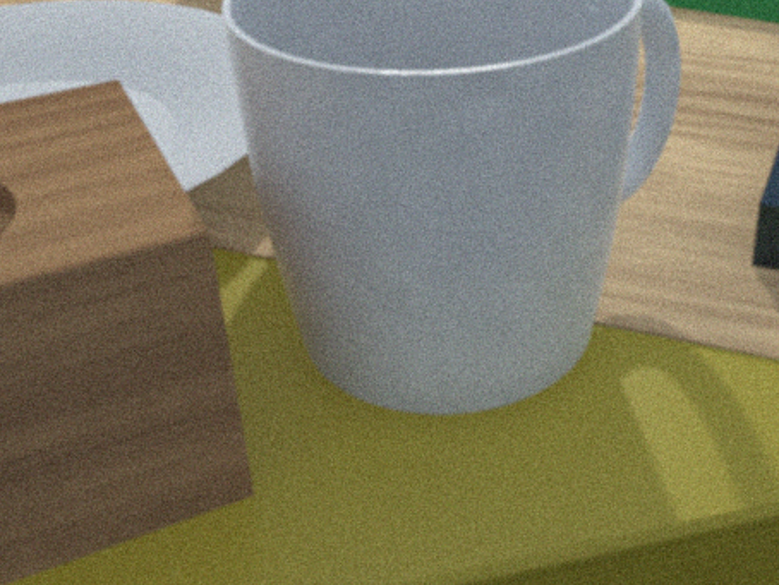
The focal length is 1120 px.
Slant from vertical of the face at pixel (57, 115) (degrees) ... 90 degrees
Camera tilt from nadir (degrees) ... 55 degrees
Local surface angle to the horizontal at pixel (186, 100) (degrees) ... 21 degrees
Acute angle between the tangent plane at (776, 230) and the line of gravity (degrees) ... 0 degrees
